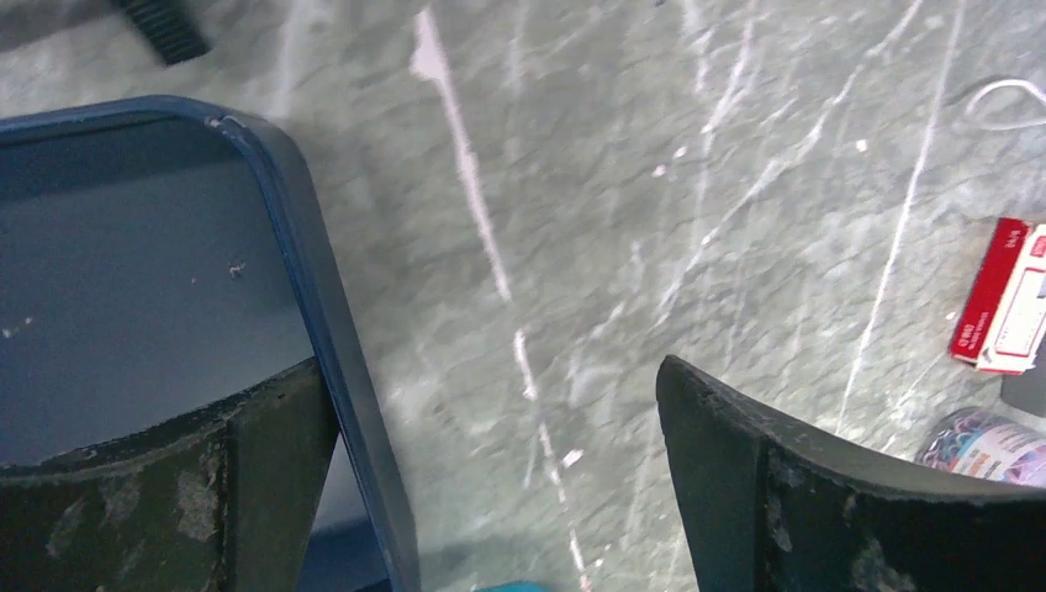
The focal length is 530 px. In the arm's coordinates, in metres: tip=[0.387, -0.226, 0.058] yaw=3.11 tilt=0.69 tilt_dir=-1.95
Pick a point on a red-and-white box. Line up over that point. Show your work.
Red-and-white box: pixel (1000, 329)
Going straight down, the gripper lands at: (469, 315)
Offset right in the picture ≈ 0.252 m
Offset up in the picture ≈ -0.020 m
Picture right, in the arm's axes = (cos(yaw), sin(yaw)) = (cos(3.11), sin(3.11)) = (-1.000, 0.032)
Picture up, in the arm's axes = (-sin(yaw), cos(yaw)) = (-0.032, -1.000)
Move = offset right · picture right + offset up · picture up = 0.252 · (-1.000, 0.032) + (-0.020) · (-0.032, -1.000) = (-0.251, 0.028) m
Target = tip + move = (0.387, -0.226) + (-0.251, 0.028) = (0.136, -0.198) m
Distance to move = √((-0.251)² + 0.028²) = 0.253 m
Lined up already (within 0.02 m)? 0.253 ≥ 0.02, so no
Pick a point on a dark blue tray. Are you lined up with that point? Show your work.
Dark blue tray: pixel (172, 295)
Going straight down, the gripper lands at: (469, 315)
Offset right in the picture ≈ -0.095 m
Offset up in the picture ≈ 0.013 m
Picture right, in the arm's axes = (cos(yaw), sin(yaw)) = (cos(3.11), sin(3.11)) = (-1.000, 0.032)
Picture up, in the arm's axes = (-sin(yaw), cos(yaw)) = (-0.032, -1.000)
Move = offset right · picture right + offset up · picture up = -0.095 · (-1.000, 0.032) + 0.013 · (-0.032, -1.000) = (0.095, -0.016) m
Target = tip + move = (0.387, -0.226) + (0.095, -0.016) = (0.482, -0.242) m
Distance to move = √(0.095² + (-0.016)²) = 0.096 m
Lined up (within 0.02 m)? 0.096 ≥ 0.02, so no
